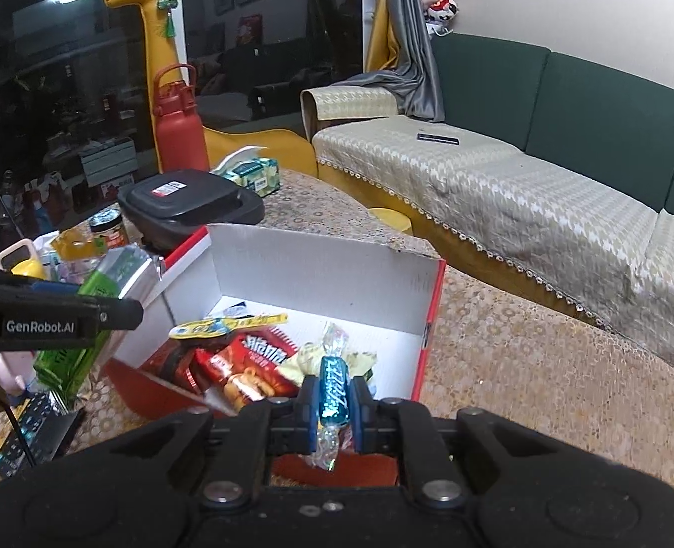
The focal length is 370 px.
Prompt: Determine whether the spot at 375,193 is positioned at a distance of less than 60 cm from the camera.
Response: No.

Prompt: How far apart are the spot at 187,188 and the spot at 229,398 in real space, point to point? Report lengths in centimetres. Just the number.
Response: 36.1

Prompt: Work out whether the spot at 417,287 or the spot at 187,188 is the more distant one.
Response: spot at 187,188

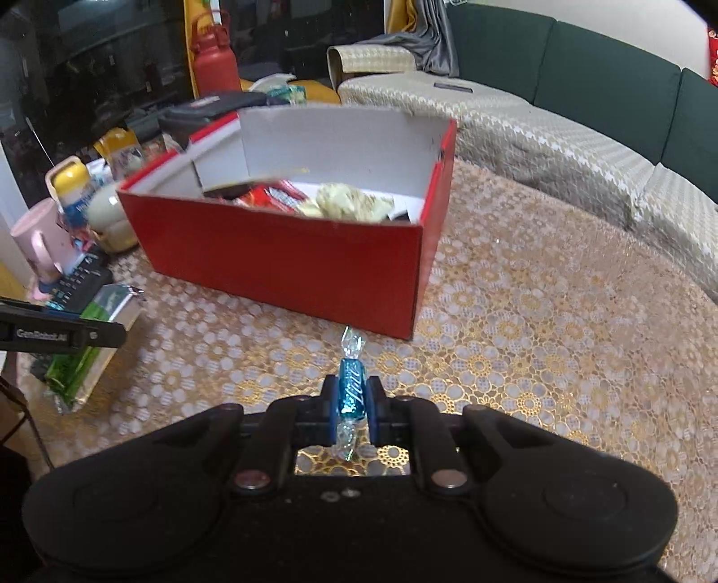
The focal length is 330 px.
Prompt: Determine whether the spot at 171,348 is positioned at a distance of less than 40 cm from the camera.
Response: Yes.

Prompt: How far apart are the spot at 366,286 and the spot at 514,202 in real space, point to point? Report lengths in centimetres. Just the number.
Response: 29.0

Prompt: Work out whether the spot at 385,468 or the spot at 366,286 is the more distant one.
Response: spot at 366,286

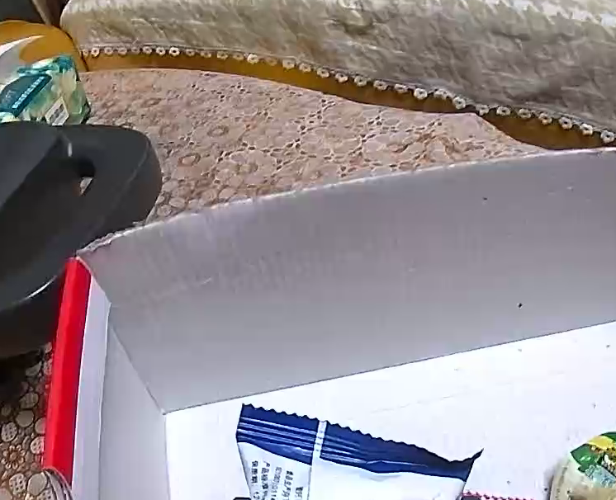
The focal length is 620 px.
Prompt: Determine whether the spot at 165,277 is positioned at a distance of less than 30 cm from the camera.
Response: Yes.

Prompt: How far apart are the spot at 260,68 and the spot at 271,465 in real space, point to point? Report lengths in centimetres. Just the number.
Response: 101.4

Prompt: Work out whether the spot at 271,465 or the spot at 130,356 is the more distant one.
Response: spot at 130,356

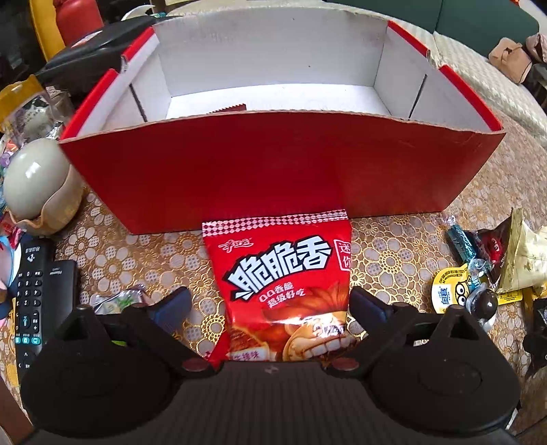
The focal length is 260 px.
Prompt: Determine whether the spot at 413,228 is positioned at a distance of less than 8.4 cm from the camera.
Response: No.

Prompt: How far apart are the spot at 467,166 and the spot at 287,123 in real space, point to point? Report lengths in centimetres. Just the number.
Response: 13.3

Prompt: Work out whether the spot at 285,399 or the spot at 195,333 is the more distant one.
Response: spot at 195,333

